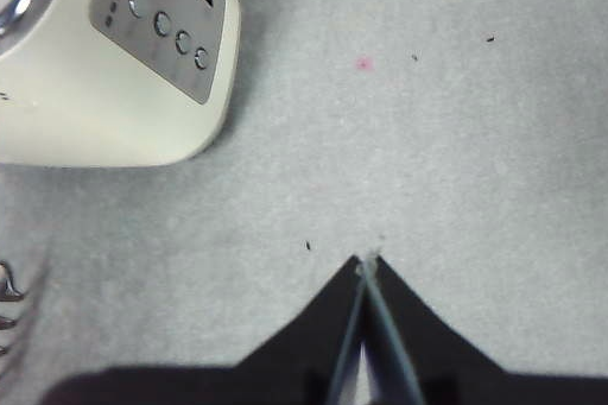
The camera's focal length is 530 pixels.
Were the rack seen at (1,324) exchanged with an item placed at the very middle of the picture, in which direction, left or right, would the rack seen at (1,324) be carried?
right
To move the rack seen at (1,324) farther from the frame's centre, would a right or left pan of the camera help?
right
